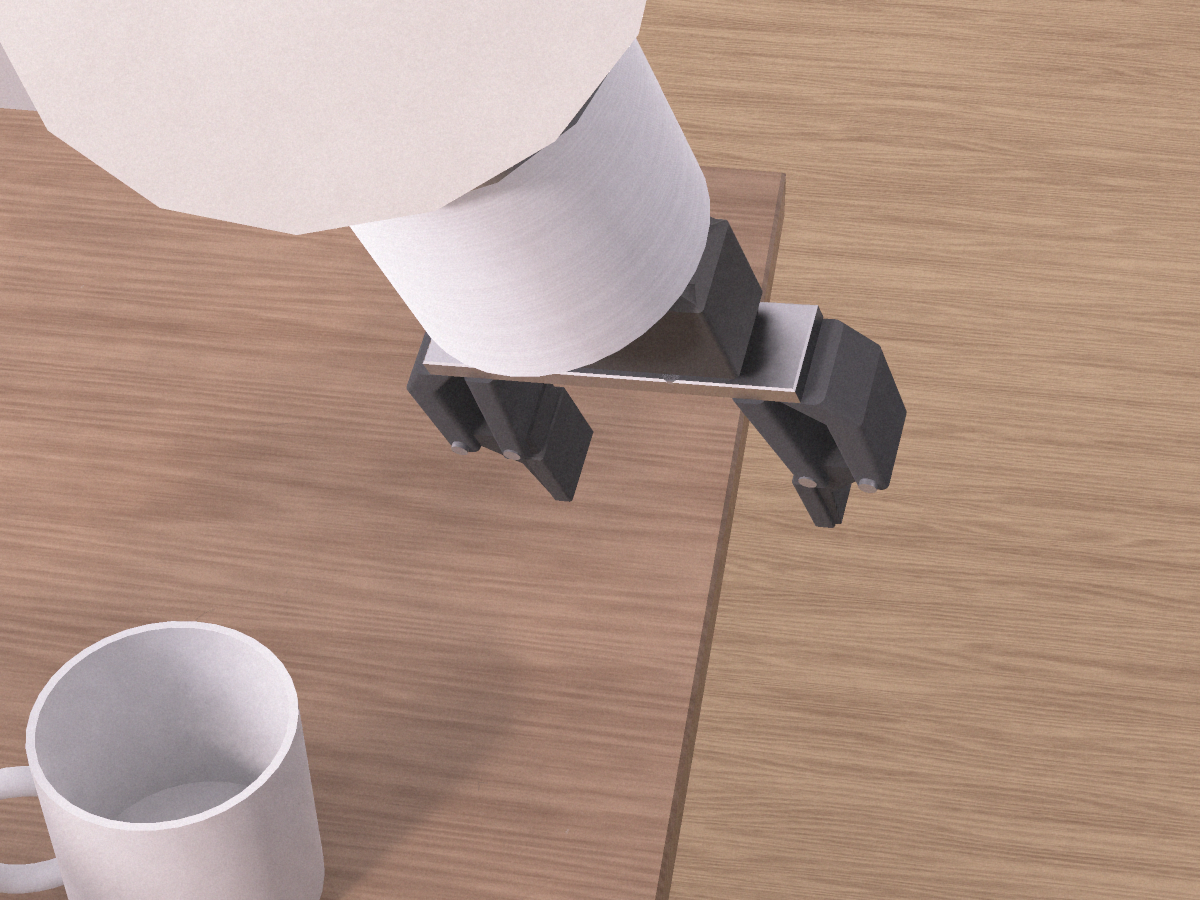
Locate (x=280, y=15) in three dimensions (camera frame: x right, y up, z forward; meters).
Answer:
(-0.050, 0.068, 0.368)

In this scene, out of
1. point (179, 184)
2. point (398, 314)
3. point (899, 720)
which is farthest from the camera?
point (899, 720)

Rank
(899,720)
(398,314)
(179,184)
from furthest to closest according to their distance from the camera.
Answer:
(899,720) → (398,314) → (179,184)

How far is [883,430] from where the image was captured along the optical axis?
1.806ft

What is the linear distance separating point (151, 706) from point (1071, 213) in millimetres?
1836

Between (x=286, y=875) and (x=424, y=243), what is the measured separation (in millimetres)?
385

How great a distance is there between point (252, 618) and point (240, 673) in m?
0.11

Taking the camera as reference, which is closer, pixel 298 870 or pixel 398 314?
pixel 298 870

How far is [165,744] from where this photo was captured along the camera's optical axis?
84.4cm

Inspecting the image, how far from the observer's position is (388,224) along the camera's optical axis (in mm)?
459

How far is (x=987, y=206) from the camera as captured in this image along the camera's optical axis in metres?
2.52

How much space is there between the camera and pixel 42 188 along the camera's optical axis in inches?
44.46

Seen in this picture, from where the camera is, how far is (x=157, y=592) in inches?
36.86

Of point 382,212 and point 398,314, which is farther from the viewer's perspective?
point 398,314

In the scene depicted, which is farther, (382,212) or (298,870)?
(298,870)

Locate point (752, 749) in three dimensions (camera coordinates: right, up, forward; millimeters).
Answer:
(129, -253, 1988)

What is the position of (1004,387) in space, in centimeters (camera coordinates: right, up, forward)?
(39.7, 6.1, 231.0)

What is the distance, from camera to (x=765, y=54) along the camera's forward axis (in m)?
2.73

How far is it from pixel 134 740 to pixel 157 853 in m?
0.09

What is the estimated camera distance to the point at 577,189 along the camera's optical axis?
45.8cm

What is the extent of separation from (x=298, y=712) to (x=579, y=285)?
336 mm

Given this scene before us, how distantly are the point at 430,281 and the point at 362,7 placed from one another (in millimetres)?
111

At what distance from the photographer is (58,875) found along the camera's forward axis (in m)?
0.81
